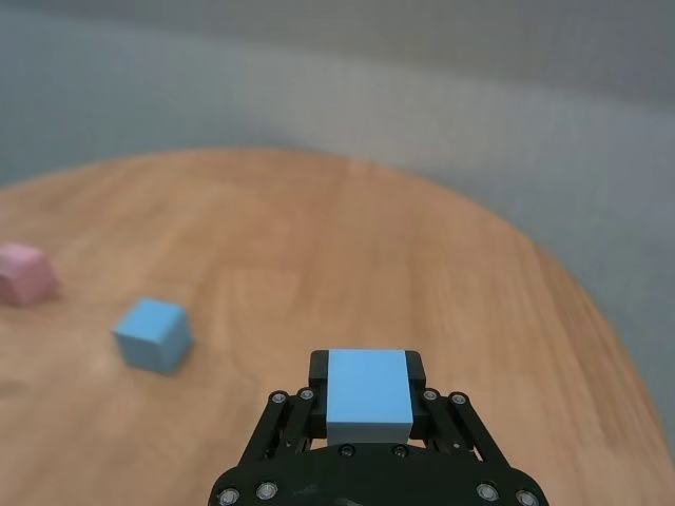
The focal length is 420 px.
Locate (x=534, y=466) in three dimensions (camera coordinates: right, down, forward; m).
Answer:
(0.103, 0.110, 0.216)

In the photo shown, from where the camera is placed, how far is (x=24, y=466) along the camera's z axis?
0.205 metres

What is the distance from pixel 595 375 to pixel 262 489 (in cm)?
24.7

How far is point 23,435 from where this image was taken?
218mm

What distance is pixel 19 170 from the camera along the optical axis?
0.852 meters

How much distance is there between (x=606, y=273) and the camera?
46.9 cm

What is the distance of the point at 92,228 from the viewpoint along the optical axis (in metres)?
0.376

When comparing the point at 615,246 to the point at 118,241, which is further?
the point at 615,246

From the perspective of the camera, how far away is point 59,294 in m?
0.305

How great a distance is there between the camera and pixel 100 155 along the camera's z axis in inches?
28.52

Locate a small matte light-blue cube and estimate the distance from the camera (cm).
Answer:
(368, 394), 13.8 cm

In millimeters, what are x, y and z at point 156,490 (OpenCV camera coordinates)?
(-87, 114, 199)

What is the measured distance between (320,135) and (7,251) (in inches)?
13.86

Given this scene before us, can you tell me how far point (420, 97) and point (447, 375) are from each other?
1.034 ft

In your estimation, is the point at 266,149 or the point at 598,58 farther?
the point at 266,149

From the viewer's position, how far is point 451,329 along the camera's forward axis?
29.4 centimetres

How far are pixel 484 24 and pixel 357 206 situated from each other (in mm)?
211

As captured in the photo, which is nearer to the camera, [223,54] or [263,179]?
[263,179]
